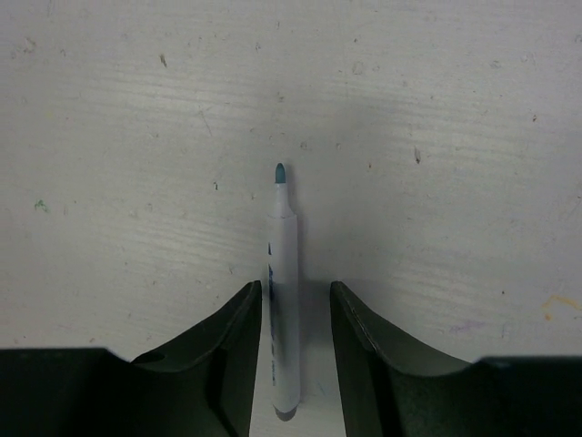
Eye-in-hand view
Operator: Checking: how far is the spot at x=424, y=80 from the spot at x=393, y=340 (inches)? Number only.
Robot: 3.8
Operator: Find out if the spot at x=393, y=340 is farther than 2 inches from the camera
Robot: yes
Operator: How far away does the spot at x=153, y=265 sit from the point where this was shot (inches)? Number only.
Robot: 6.3
